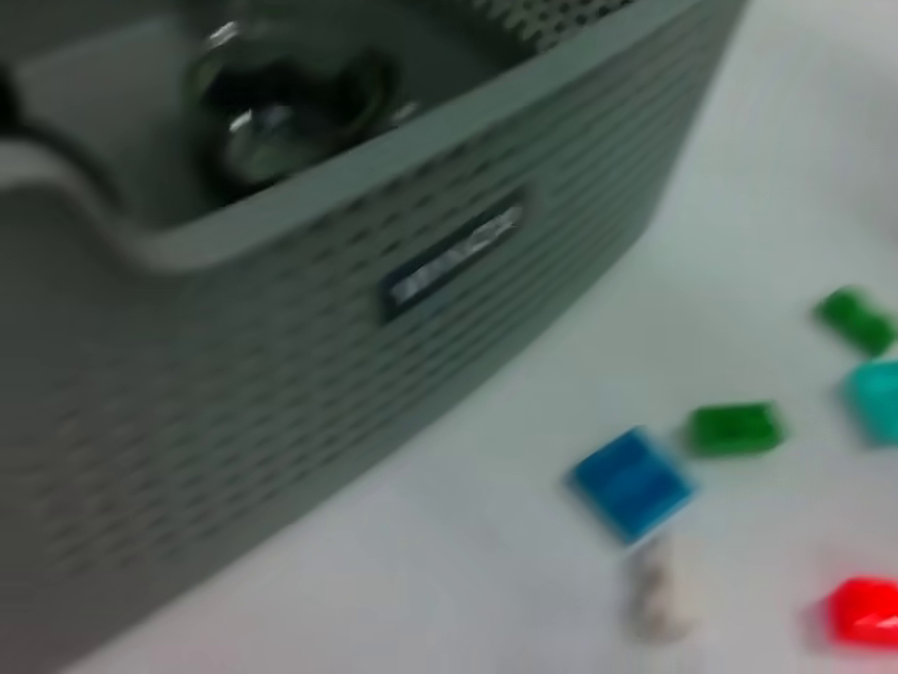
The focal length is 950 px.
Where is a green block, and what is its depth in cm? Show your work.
Location: (741, 428)
Opposite edges: (690, 433), (782, 426)
Apparent span = √((782 - 690)² + (433 - 426)²) = 92 px
True span ≈ 3.5 cm
Distance from the camera = focal length × true span / apparent span = 950 × 3.5 / 92 = 36.1 cm
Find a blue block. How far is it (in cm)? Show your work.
Location: (634, 486)
Opposite edges: (602, 448), (662, 521)
Apparent span = √((662 - 602)² + (521 - 448)²) = 94 px
True span ≈ 3.2 cm
Distance from the camera = focal length × true span / apparent span = 950 × 3.2 / 94 = 32.3 cm
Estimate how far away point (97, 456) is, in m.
0.204
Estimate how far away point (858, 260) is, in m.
0.445
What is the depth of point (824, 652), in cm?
31.5
